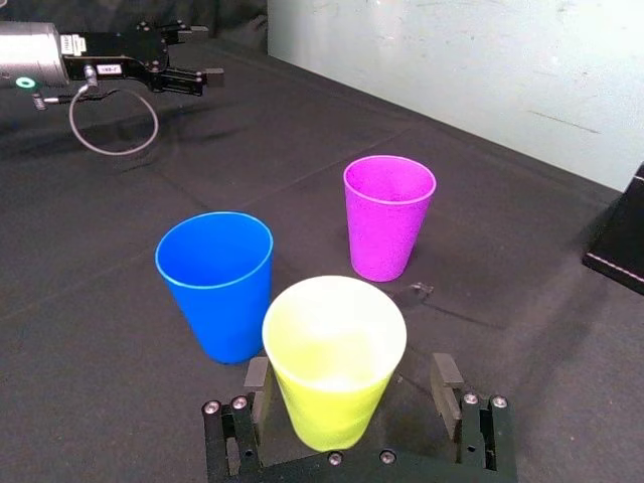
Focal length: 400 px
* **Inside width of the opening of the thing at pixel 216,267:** 6.1 cm
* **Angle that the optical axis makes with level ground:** 40 deg
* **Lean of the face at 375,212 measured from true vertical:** 8 deg
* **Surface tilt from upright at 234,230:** 3 deg
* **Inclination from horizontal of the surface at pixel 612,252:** 88 deg
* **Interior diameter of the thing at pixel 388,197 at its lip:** 6.1 cm
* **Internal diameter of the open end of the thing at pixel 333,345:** 5.8 cm
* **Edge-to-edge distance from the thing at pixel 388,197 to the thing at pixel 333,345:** 7.5 cm
